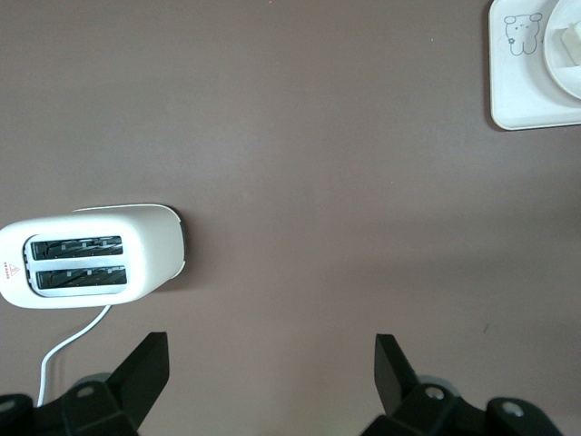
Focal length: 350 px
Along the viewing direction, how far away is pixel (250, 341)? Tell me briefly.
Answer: Looking through the camera, pixel (250, 341) is about 0.644 meters away.
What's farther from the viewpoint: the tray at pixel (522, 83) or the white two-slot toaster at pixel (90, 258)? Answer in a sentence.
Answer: From the camera's viewpoint, the farther of the tray at pixel (522, 83) and the white two-slot toaster at pixel (90, 258) is the tray.
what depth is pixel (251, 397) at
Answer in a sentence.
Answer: From where the picture was taken, pixel (251, 397) is about 0.654 meters away.
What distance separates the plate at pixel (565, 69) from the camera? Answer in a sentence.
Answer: Seen from the camera, the plate at pixel (565, 69) lies at a depth of 0.573 meters.
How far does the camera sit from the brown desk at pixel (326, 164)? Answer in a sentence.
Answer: Measured from the camera, the brown desk at pixel (326, 164) is 0.609 meters away.
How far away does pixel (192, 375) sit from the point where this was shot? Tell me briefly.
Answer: Pixel (192, 375) has a depth from the camera of 0.654 meters.
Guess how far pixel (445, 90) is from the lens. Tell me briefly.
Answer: In camera coordinates, pixel (445, 90) has a depth of 0.591 meters.
